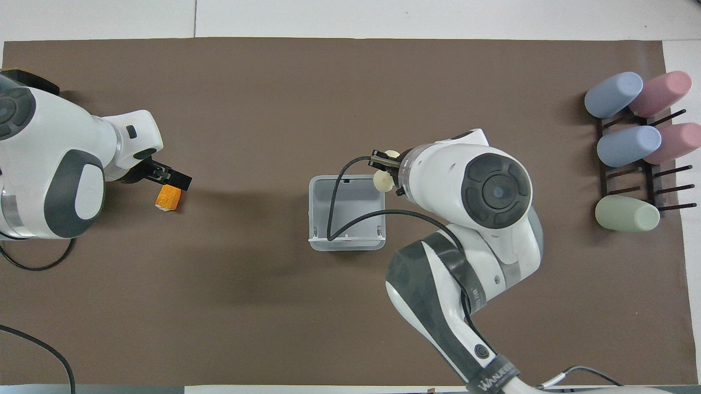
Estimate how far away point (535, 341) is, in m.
0.82
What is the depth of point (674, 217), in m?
0.85
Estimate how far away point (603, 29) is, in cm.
90.4
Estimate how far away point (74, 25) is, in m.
0.92
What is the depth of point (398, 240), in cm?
84.5
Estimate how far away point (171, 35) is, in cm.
90.8
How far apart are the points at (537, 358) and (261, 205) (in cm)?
69.5
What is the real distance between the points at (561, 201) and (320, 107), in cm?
59.3
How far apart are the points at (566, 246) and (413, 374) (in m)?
0.44
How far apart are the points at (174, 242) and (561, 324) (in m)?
0.88
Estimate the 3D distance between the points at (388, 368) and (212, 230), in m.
0.50
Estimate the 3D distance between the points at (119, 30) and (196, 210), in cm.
48.8
